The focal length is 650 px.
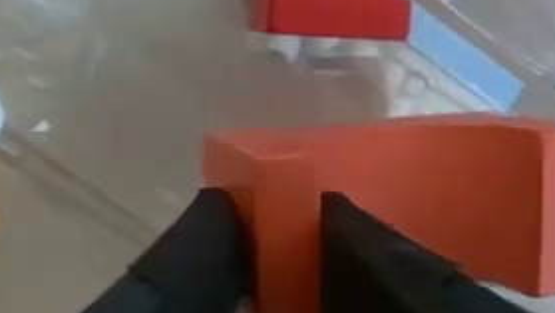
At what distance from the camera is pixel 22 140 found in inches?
6.24

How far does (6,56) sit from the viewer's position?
0.153m

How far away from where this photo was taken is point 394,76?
169 mm

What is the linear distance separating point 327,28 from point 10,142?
0.086 meters

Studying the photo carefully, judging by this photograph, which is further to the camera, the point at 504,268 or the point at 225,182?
the point at 504,268

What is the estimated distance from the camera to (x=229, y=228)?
0.297 ft

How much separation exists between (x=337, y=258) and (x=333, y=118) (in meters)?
0.086

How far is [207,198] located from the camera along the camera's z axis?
10.1 cm

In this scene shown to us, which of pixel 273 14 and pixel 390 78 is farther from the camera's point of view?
pixel 390 78

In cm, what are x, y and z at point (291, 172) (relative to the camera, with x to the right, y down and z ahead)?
(0.2, 0.2, 9.4)

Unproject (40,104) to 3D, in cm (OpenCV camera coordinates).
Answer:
(-6.0, -1.3, 15.7)

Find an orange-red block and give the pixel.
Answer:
(402, 214)

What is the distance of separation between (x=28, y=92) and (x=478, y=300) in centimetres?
12.3

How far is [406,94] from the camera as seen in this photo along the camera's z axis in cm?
17.1

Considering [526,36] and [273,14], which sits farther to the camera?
[526,36]

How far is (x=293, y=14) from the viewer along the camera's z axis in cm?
12.8

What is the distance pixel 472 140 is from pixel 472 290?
5.6 cm

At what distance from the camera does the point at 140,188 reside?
16.6cm
